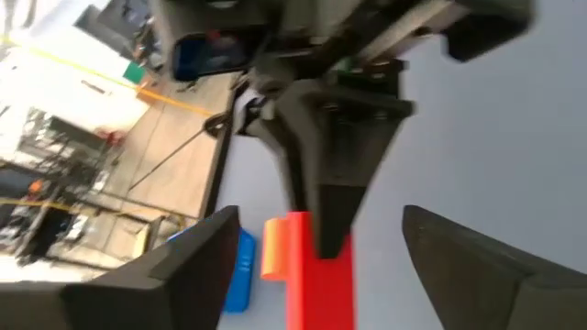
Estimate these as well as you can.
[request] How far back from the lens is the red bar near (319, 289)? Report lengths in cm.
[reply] approximately 14.5 centimeters
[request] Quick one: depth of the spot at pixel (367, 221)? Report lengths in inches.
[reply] approximately 10.9 inches
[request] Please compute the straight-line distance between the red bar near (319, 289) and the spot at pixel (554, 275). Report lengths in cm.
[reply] approximately 10.4 centimeters
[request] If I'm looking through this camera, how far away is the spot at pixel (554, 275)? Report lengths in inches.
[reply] approximately 2.3 inches
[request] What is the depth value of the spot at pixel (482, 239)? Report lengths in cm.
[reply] approximately 7.4 centimeters
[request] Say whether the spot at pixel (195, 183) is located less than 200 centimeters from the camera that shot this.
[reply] no
